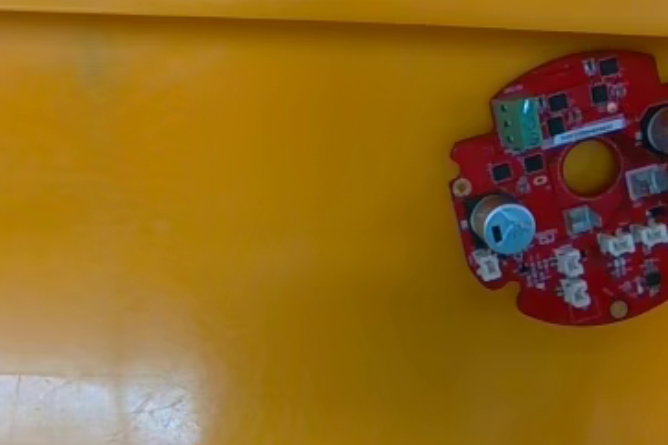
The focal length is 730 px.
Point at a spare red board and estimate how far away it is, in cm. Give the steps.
Pixel: (589, 186)
Endpoints: (585, 54), (585, 324)
Span in pixels = 324 - 54 = 270 px
Actual span ≈ 9.0 cm
Distance = focal length × actual span / span in pixels = 730 × 9.0 / 270 = 24.3 cm
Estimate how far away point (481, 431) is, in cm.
27.5
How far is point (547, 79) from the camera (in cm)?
22.8
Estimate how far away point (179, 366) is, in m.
0.262
